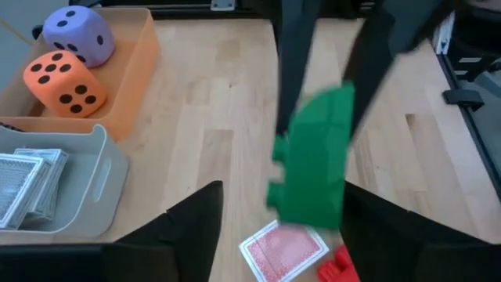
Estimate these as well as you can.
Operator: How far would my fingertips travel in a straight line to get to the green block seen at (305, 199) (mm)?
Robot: It's 29 millimetres.
